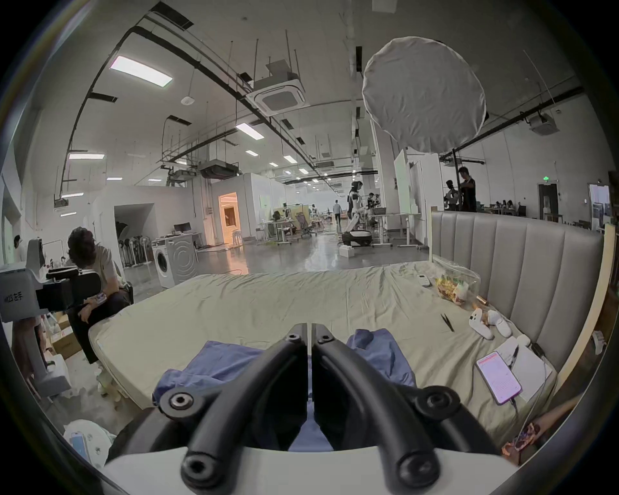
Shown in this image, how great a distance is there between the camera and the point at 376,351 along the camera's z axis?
17.10 inches

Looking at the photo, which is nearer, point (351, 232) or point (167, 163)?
point (351, 232)

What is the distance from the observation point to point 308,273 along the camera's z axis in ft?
4.108

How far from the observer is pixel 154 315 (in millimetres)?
714

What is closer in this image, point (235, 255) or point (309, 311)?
point (309, 311)

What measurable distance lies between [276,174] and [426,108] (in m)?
7.740

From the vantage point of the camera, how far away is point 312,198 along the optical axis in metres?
7.747

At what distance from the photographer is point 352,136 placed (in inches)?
278.59

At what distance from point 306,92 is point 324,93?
60.1 centimetres

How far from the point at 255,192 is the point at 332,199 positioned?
3270 mm

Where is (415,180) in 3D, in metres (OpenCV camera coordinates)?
(2.347, -1.477, 3.446)

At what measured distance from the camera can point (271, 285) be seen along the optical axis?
1083 millimetres

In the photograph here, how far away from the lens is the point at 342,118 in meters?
6.425

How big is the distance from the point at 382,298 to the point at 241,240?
7.071 m

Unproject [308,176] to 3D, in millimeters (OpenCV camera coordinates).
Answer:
(-29, -3189, 7880)

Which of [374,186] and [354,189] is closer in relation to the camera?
[354,189]

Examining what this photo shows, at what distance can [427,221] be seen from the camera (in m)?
3.035

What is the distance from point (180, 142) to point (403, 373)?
31.076ft

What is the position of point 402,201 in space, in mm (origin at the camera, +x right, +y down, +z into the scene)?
(2250, -1121, 4003)

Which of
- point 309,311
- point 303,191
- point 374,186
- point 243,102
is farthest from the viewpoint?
point 303,191

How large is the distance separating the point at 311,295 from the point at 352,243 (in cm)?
345.2

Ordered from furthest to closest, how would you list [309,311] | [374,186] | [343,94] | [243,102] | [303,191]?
1. [303,191]
2. [374,186]
3. [343,94]
4. [243,102]
5. [309,311]

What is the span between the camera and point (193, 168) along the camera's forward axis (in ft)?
21.523
